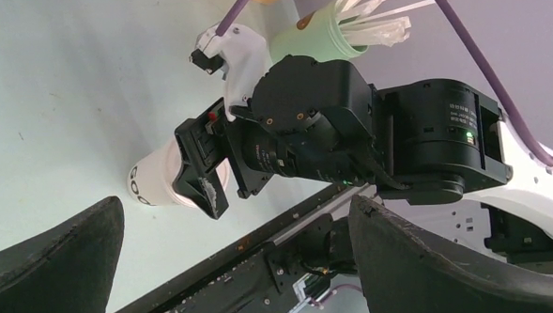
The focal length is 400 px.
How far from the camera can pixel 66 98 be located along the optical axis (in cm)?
48.6

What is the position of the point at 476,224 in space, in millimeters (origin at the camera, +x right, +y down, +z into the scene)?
(232, 79, 493)

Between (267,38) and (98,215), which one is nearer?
(98,215)

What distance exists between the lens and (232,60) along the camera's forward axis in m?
0.324

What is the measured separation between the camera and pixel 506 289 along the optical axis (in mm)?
67

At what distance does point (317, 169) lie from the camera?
0.323 metres

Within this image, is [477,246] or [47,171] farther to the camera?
[477,246]

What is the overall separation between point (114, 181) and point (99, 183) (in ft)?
0.064

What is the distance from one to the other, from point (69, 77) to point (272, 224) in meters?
0.402

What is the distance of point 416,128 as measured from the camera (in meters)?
0.286

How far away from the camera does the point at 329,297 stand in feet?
2.526

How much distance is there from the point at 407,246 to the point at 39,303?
85mm

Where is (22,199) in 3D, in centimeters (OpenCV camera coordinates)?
(-28.7, 4.9, 42.8)

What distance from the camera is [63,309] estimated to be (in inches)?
3.67

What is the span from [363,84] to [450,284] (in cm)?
21.0

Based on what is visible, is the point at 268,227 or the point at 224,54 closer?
the point at 224,54

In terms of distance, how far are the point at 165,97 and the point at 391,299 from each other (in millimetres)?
542

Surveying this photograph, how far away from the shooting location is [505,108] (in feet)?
1.078

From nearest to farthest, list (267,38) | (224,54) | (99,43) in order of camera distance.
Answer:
(224,54) < (99,43) < (267,38)

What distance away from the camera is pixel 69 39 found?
0.504 meters

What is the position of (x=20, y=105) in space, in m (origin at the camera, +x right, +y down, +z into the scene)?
(-0.301, -0.060, 0.445)

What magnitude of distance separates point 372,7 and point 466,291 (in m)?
0.743

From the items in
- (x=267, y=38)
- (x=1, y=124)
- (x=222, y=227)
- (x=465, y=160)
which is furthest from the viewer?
(x=267, y=38)
